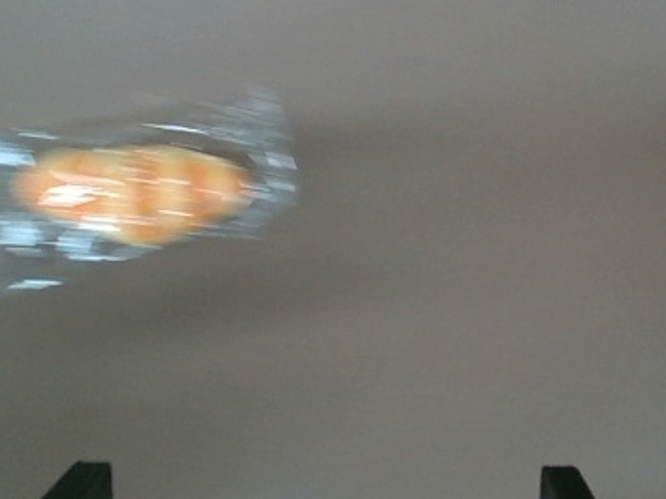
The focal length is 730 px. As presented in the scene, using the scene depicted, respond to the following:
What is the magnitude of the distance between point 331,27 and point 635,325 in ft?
1.177

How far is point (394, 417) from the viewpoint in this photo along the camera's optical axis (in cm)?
59.0

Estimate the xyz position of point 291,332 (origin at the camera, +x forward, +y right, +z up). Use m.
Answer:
(0.547, -0.030, -0.061)

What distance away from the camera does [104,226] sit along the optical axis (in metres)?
0.481

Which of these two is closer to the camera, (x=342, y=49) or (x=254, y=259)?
(x=342, y=49)

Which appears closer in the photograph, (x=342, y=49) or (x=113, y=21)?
(x=113, y=21)

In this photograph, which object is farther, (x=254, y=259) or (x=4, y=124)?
(x=254, y=259)

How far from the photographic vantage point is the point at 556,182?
21.61 inches

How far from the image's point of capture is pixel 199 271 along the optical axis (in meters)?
0.518

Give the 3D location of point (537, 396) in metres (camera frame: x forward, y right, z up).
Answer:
(0.612, 0.173, -0.124)

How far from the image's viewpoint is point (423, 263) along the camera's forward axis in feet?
1.805

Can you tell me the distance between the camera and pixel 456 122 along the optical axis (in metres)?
0.518

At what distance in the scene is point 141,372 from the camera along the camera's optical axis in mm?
535

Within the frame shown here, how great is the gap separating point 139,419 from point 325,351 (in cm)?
14.3

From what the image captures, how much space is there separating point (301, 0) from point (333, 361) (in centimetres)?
26.5

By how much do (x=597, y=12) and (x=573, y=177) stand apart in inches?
4.88

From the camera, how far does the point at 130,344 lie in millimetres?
526
